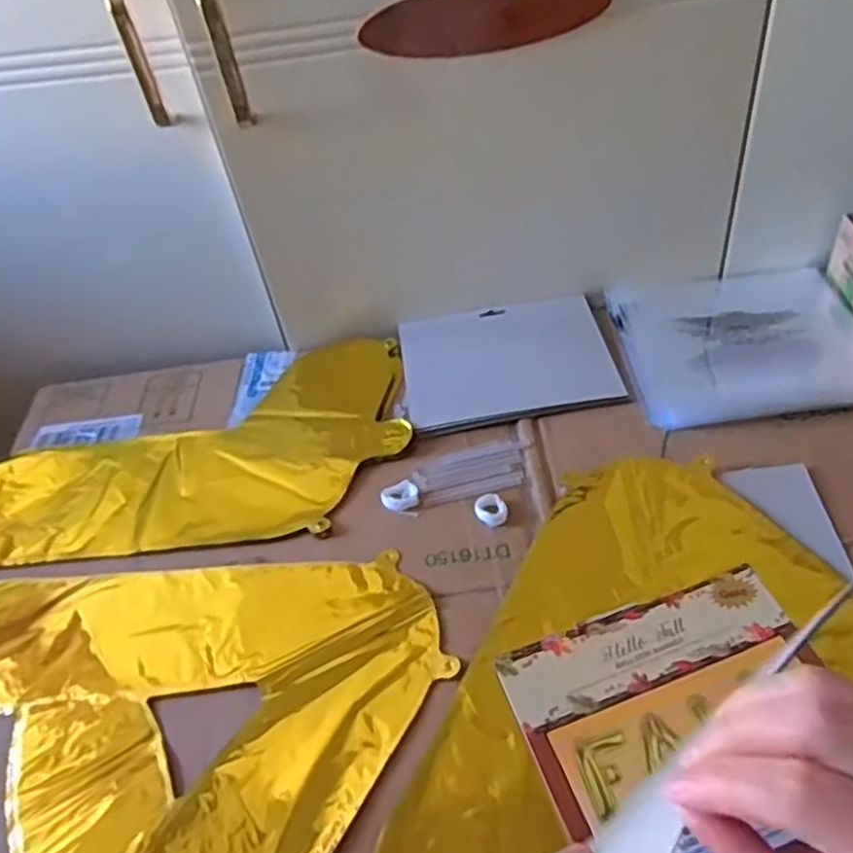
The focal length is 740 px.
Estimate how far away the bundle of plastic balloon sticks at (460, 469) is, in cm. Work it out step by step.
Endpoints: (411, 480), (524, 456)
Real span ≈ 9.5 cm
Apparent span = √((524 - 411)² + (480 - 456)²) = 116 px
Distance = focal length · real span / apparent span = 740 · 9.5 / 116 = 60.6 cm
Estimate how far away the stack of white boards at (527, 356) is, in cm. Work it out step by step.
Endpoints: (404, 385), (610, 350)
Real span ≈ 19.7 cm
Apparent span = √((610 - 404)² + (385 - 350)²) = 209 px
Distance = focal length · real span / apparent span = 740 · 19.7 / 209 = 69.8 cm
